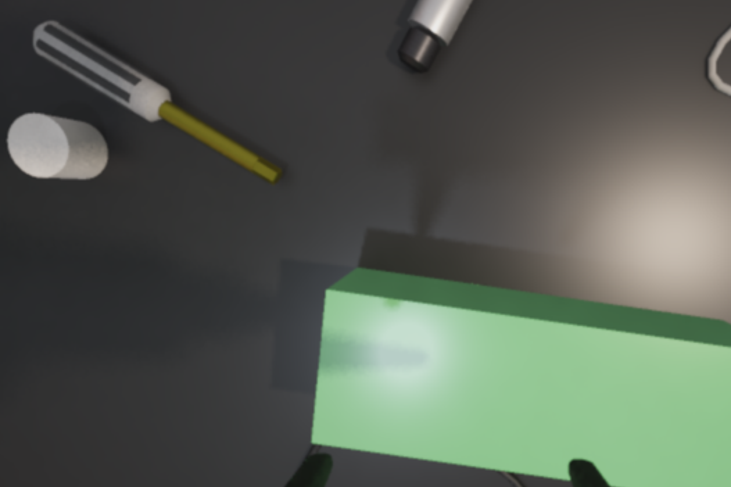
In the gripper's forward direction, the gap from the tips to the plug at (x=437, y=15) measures 112 millimetres.
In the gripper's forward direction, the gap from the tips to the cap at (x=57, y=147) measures 107 millimetres.
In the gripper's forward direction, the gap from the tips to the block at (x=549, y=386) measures 71 millimetres.
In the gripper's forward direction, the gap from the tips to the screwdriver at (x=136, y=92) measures 116 millimetres.
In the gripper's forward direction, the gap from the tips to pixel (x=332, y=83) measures 130 millimetres.
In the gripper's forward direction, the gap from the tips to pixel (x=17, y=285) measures 131 millimetres.
